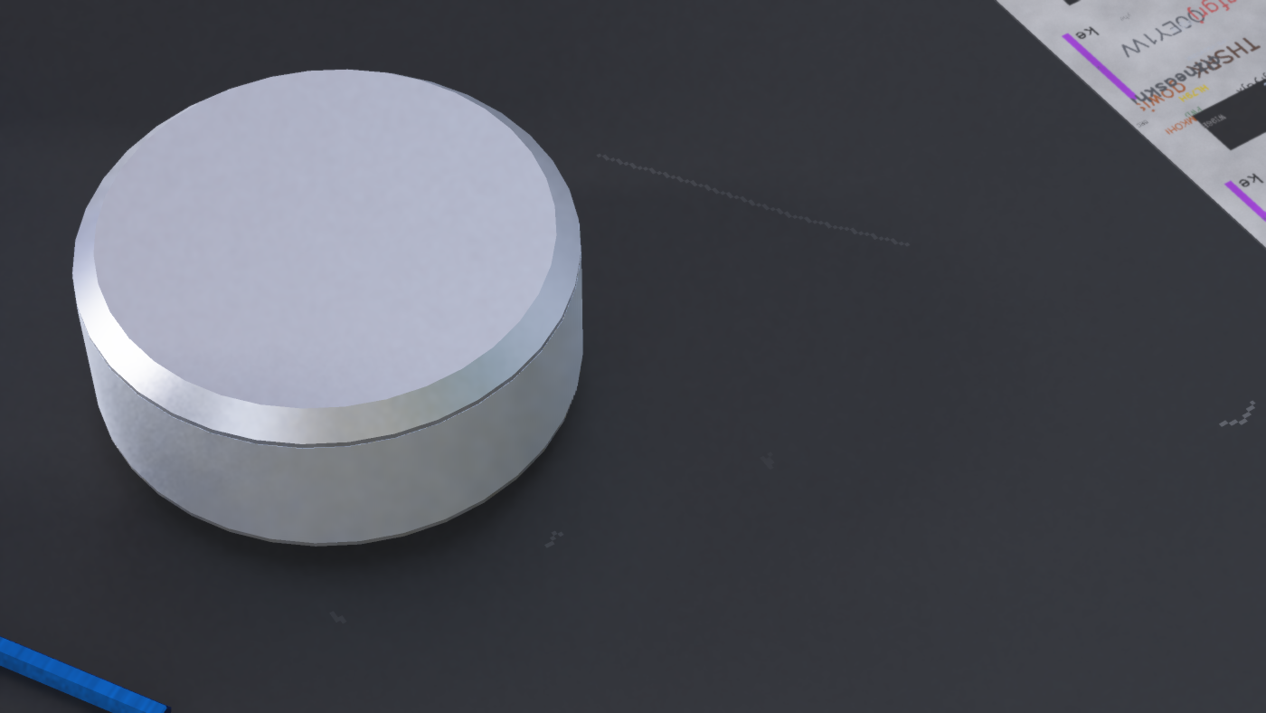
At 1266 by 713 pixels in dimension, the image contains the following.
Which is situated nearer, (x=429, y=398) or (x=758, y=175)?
(x=429, y=398)

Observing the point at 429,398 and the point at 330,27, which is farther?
the point at 330,27

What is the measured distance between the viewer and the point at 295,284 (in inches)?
18.56

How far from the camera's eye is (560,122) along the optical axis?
21.47 inches

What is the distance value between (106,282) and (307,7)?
0.112m

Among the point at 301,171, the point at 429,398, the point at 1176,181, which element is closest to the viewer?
the point at 429,398

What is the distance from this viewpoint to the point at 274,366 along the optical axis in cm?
46.0

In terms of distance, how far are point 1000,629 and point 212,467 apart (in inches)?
5.16

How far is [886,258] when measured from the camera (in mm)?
523

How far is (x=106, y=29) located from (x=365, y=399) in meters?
0.141

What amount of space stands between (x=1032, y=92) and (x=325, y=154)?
0.471 ft

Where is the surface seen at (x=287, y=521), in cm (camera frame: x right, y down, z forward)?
(-5.7, 2.7, 47.1)

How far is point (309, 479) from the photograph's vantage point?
0.461m

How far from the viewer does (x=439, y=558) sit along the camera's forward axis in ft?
1.571

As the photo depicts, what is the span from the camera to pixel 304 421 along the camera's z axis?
454mm

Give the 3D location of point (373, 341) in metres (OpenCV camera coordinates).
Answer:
(-0.042, -0.002, 0.463)

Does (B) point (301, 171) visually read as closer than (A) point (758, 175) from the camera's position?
Yes

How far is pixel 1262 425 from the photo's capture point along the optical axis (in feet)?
1.634

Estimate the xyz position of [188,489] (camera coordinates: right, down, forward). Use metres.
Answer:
(-0.073, 0.022, 0.474)

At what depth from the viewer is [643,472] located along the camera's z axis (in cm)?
49.1

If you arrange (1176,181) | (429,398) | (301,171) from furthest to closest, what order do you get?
(1176,181), (301,171), (429,398)

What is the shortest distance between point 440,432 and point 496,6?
133 millimetres

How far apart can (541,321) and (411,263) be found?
0.024 metres
